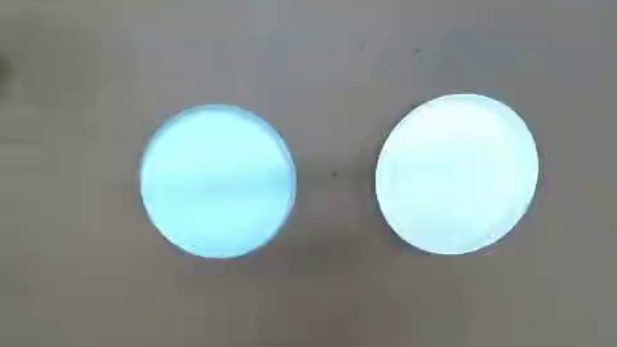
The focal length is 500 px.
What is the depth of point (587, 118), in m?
0.565
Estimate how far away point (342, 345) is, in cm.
63.9
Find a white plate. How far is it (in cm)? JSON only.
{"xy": [457, 168], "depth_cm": 57.8}
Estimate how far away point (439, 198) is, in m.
0.586
